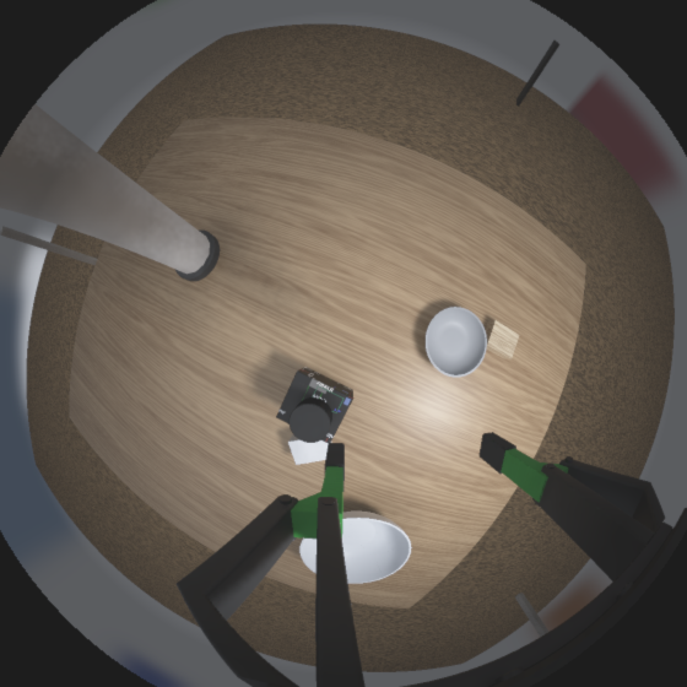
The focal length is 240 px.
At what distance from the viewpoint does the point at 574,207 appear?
118.0 cm

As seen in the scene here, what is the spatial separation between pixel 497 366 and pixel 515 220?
0.921 ft

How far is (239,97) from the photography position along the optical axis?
50.49 inches

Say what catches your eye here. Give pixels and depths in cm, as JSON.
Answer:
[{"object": "bowl", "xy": [455, 341], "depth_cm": 33.5}, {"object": "block", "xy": [307, 450], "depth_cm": 31.2}, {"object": "box", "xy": [318, 390], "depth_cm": 28.3}, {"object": "cylinder", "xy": [310, 420], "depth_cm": 24.9}]

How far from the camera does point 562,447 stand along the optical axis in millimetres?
1167

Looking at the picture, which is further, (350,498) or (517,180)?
(517,180)

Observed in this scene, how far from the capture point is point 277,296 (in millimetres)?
348

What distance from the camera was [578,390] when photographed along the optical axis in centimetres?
116.9

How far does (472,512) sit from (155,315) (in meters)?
0.696

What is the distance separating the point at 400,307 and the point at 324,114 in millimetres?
1913

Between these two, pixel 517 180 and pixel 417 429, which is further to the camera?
pixel 517 180

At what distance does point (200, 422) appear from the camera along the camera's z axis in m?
0.349

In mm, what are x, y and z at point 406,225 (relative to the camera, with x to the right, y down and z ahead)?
(99, -186, 343)

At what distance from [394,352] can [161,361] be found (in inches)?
15.84

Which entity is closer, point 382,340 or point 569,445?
point 382,340

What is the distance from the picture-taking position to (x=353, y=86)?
1250 mm

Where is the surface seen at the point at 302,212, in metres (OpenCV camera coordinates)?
(-0.066, -0.210, 0.348)

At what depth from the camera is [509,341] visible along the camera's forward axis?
1.029 ft
